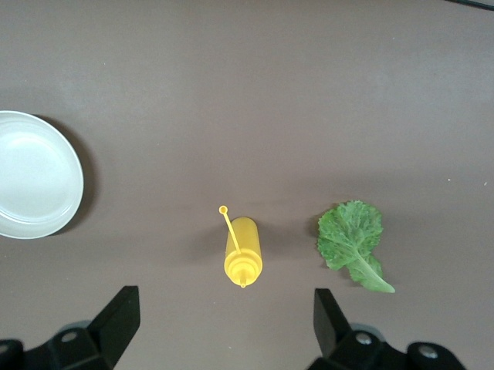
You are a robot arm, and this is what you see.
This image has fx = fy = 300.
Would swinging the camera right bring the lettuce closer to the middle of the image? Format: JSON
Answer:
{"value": "yes"}
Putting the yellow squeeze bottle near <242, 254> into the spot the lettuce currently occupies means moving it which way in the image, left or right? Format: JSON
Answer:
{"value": "right"}
